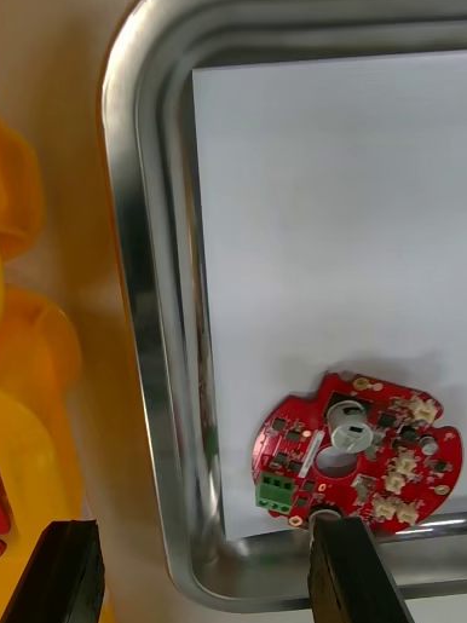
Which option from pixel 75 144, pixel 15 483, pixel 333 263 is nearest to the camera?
pixel 15 483

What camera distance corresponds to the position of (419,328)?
0.19m

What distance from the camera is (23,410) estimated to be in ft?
0.38

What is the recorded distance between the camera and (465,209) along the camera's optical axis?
173 mm

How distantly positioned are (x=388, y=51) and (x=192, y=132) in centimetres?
6.5

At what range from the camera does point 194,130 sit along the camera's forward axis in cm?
15.0

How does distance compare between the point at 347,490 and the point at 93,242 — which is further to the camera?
the point at 347,490

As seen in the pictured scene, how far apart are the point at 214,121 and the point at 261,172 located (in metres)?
0.02

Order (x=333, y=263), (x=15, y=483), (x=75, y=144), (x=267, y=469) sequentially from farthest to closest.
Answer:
(x=267, y=469)
(x=333, y=263)
(x=75, y=144)
(x=15, y=483)

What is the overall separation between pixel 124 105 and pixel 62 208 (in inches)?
2.08

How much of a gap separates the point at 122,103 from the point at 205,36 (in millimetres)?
31

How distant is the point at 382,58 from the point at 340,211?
1.91 inches

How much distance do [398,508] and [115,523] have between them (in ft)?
0.44

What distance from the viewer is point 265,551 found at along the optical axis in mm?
235

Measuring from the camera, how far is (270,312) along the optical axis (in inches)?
7.24

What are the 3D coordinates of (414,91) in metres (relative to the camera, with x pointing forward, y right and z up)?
(0.153, 0.058, 0.070)

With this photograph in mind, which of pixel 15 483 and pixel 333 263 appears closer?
pixel 15 483

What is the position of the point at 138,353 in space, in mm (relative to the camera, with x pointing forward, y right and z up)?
(154, -31, -14)

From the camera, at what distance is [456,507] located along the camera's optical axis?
246 mm

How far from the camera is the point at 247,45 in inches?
5.46

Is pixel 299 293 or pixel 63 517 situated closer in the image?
pixel 63 517

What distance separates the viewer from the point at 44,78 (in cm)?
14.1

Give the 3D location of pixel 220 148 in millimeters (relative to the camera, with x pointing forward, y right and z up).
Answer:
(155, -4, 53)
